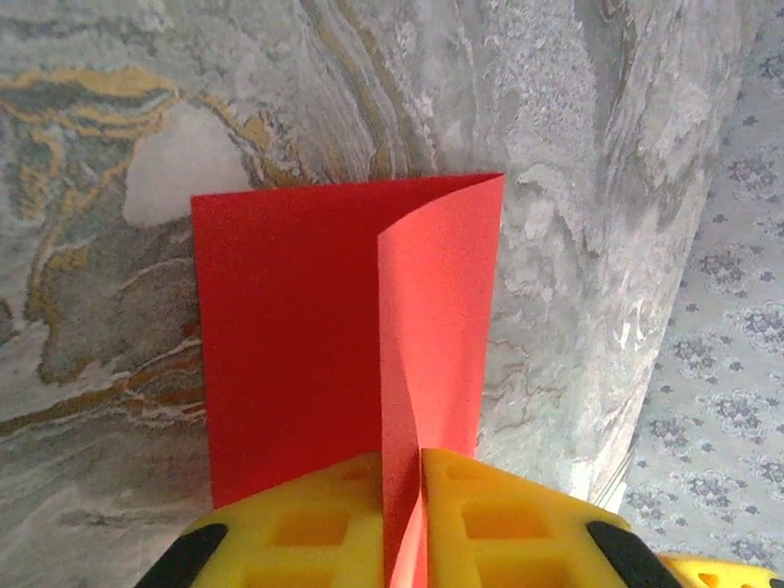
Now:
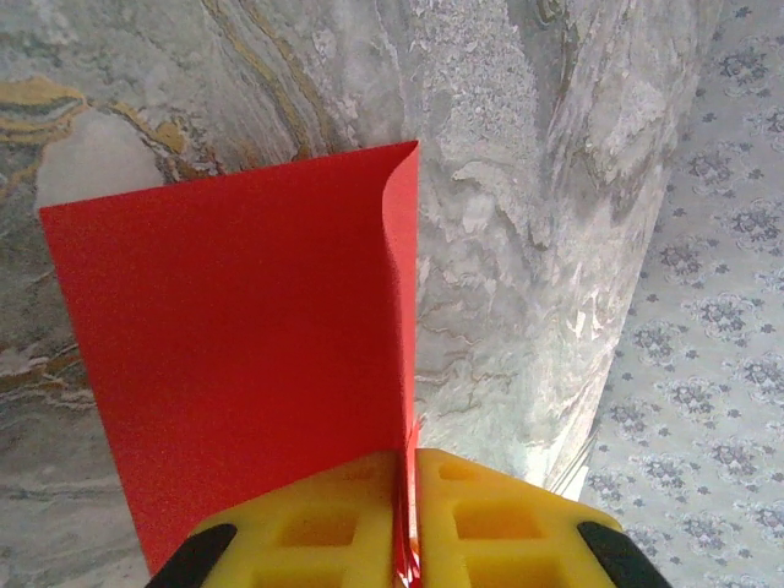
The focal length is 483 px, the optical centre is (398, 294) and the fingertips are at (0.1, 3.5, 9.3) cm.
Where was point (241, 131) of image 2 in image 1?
[325, 128]
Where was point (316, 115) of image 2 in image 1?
[395, 113]
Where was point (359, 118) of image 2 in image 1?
[435, 116]
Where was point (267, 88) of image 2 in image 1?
[350, 83]
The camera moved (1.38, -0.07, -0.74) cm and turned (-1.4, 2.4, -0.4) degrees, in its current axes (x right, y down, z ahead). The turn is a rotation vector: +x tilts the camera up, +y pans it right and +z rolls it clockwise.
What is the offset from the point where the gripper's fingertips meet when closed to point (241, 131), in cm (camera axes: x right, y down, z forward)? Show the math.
Match in image 1: (325, 128)
Lens distortion: small
Corrected for the turn = (325, 128) rotated by (1.4, -2.4, 0.4) degrees = (305, 113)
Parallax in x = 305 - 241 = 64 px
Pixels from centre = 305 - 398 = -93 px
Depth = (focal length * move right - pixels from centre * move ahead) / parallax = (483 * 1.38 - (-93) * (-0.74)) / 64 = (666.54 - 68.82) / 64 = 597.72 / 64 = 9.3 cm
Right of the camera = (x - centre x) * depth / focal length = (241 - 398) * 9.3 / 483 = -3.0 cm
Down from the camera = (y - centre y) * depth / focal length = (131 - 294) * 9.3 / 483 = -3.1 cm
Offset = (right, down, depth) - fingertips = (-3.0, -3.1, 9.3) - (0.1, 3.5, 9.3) = (-3.1, -6.6, 0.0) cm
Between the fingers? no
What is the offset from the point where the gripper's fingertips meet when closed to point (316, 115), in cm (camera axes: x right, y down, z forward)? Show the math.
Match in image 1: (395, 113)
Lens distortion: small
Corrected for the turn = (395, 113) rotated by (1.4, -2.4, 0.4) degrees = (376, 99)
Parallax in x = 376 - 316 = 60 px
Pixels from centre = 376 - 398 = -22 px
Depth = (focal length * move right - pixels from centre * move ahead) / parallax = (483 * 1.38 - (-22) * (-0.74)) / 60 = (666.54 - 16.28) / 60 = 650.26 / 60 = 10.8 cm
Right of the camera = (x - centre x) * depth / focal length = (316 - 398) * 10.8 / 483 = -1.8 cm
Down from the camera = (y - centre y) * depth / focal length = (115 - 294) * 10.8 / 483 = -4.0 cm
Offset = (right, down, depth) - fingertips = (-1.8, -4.0, 10.8) - (0.1, 3.5, 9.3) = (-1.9, -7.5, 1.5) cm
Between the fingers? no
